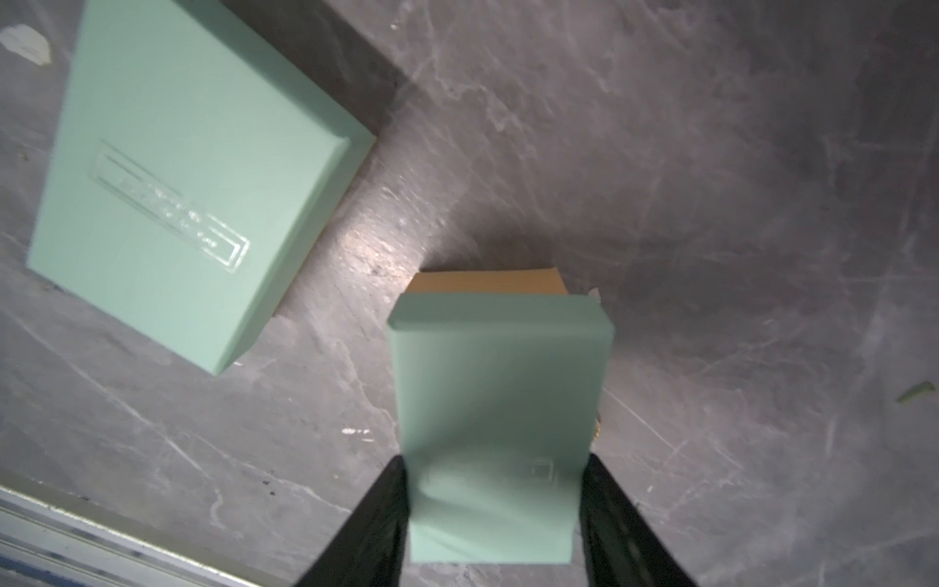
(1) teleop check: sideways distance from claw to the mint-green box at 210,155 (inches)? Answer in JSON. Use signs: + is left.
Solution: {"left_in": 2.4}
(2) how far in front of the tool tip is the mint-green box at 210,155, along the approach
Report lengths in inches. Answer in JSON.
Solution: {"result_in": 0.6}
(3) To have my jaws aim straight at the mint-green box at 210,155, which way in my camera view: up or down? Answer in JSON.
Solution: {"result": "up"}
